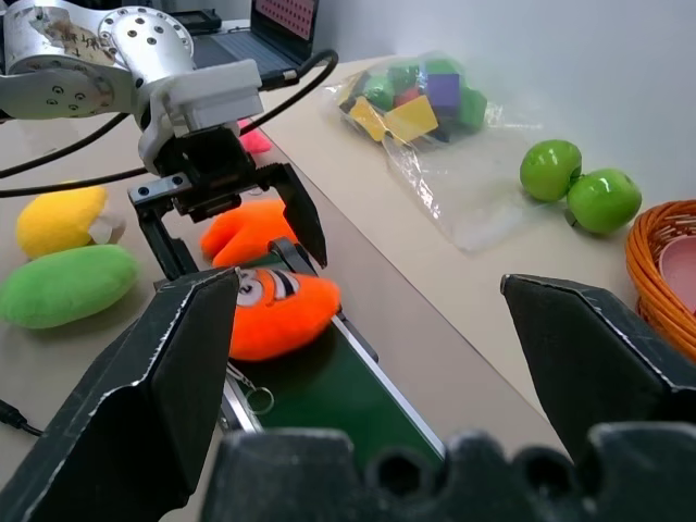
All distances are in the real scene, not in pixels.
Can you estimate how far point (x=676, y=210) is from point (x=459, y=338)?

27.2 cm

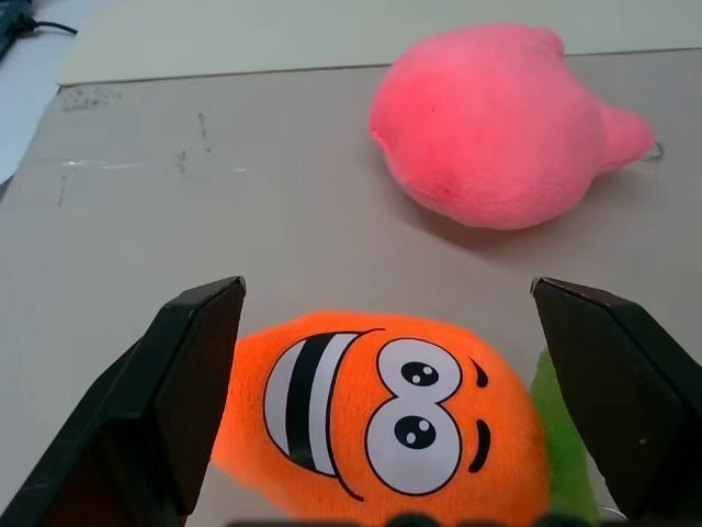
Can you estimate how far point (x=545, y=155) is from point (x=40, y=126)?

25.4 cm

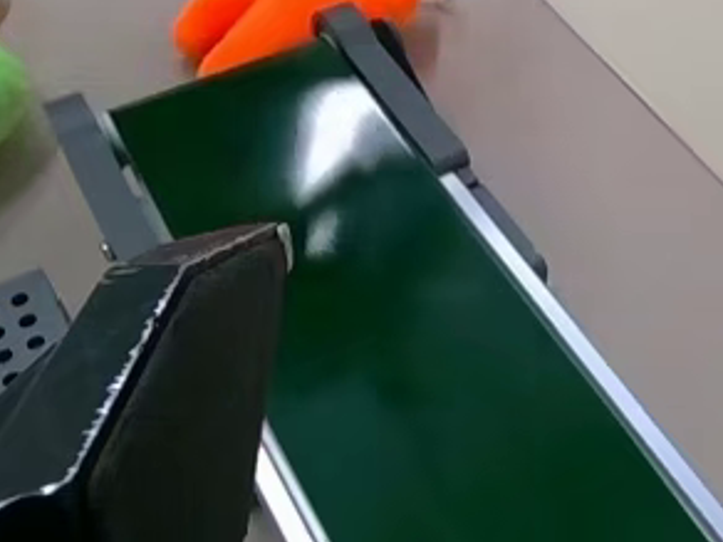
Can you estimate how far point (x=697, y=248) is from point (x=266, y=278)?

28.7 cm

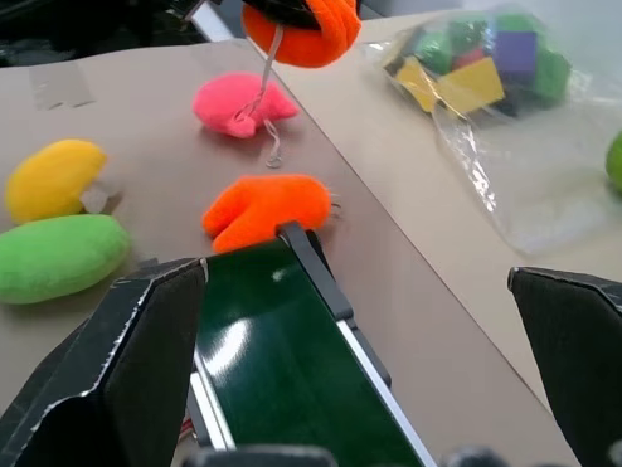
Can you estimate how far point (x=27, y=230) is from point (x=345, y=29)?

26.6 cm

